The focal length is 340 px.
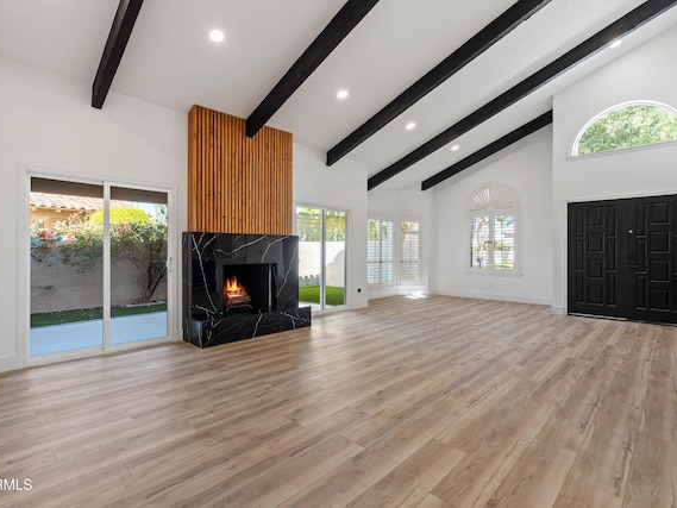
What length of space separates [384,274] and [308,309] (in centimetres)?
401

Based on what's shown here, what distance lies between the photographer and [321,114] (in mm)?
5611

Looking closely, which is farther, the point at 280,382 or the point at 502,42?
the point at 502,42

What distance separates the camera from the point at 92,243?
13.8 feet

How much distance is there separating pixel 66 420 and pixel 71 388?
72 cm

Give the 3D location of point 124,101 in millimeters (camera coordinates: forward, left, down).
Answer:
(4279, 2735, -1941)

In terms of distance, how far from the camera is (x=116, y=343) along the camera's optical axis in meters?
4.29

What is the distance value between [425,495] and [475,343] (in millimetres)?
3241

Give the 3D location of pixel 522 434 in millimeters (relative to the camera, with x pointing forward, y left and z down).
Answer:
(2381, -1251, 1232)

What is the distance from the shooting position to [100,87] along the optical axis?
3769 mm

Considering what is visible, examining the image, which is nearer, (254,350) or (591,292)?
(254,350)

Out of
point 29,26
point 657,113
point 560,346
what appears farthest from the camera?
point 657,113

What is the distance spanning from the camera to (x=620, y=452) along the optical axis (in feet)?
7.23

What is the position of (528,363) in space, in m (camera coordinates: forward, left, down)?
(3.88, -2.11, 1.22)

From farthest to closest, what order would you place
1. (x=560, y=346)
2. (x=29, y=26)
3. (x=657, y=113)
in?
(x=657, y=113)
(x=560, y=346)
(x=29, y=26)

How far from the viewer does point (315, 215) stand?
22.1 ft

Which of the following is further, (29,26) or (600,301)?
(600,301)

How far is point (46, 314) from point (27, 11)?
3189 mm

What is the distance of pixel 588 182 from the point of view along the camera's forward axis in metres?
6.63

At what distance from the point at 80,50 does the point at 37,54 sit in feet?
1.37

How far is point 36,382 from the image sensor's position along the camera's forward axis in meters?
3.20

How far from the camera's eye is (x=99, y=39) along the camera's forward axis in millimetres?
3534

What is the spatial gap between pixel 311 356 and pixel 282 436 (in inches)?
70.1
